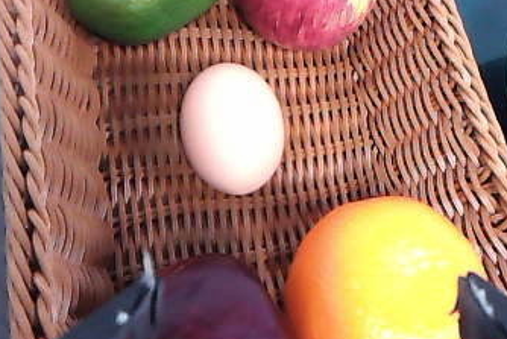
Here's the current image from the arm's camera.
The real-world width of the egg is close to 4.3 cm.
The camera sees the basket at a depth of 26.0 cm.
